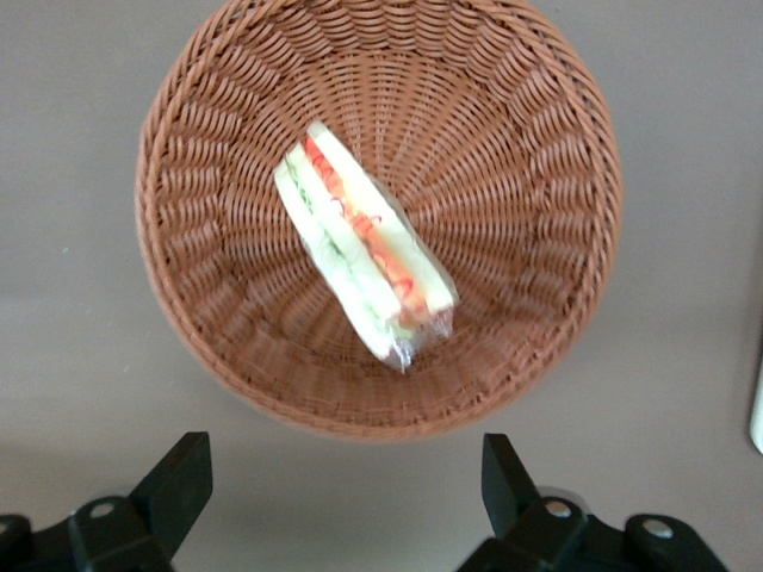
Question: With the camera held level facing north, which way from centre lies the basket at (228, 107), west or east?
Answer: west

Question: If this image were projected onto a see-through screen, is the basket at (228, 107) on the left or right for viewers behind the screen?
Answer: right

